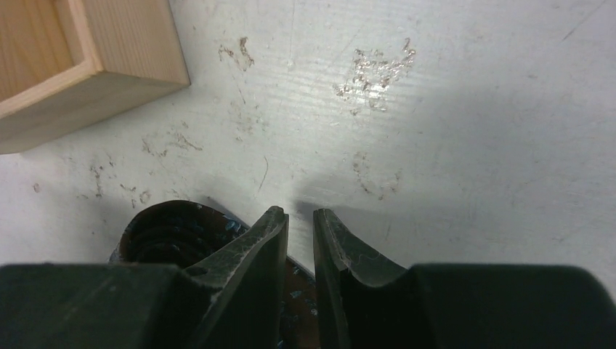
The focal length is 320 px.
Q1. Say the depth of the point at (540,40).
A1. 120 mm

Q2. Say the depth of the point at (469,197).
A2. 137 mm

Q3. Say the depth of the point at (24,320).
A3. 30 mm

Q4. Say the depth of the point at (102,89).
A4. 141 mm

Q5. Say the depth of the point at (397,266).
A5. 81 mm

